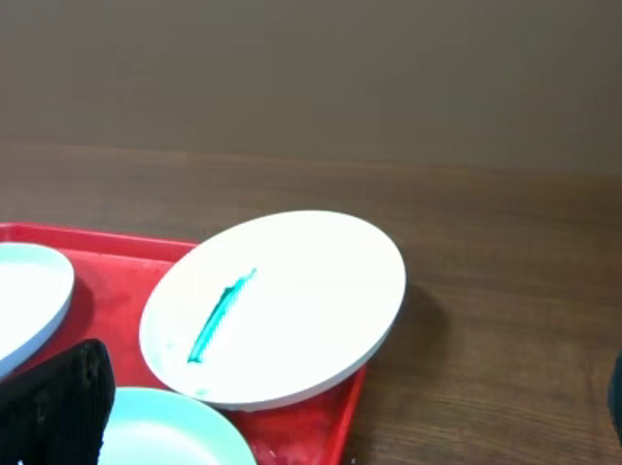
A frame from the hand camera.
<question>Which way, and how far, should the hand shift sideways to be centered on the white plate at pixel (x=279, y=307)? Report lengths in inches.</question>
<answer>2.4 inches to the left</answer>
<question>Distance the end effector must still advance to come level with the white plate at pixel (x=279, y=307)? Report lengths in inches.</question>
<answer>9.2 inches</answer>
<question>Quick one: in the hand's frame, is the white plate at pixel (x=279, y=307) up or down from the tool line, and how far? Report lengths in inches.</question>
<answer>6.9 inches down</answer>
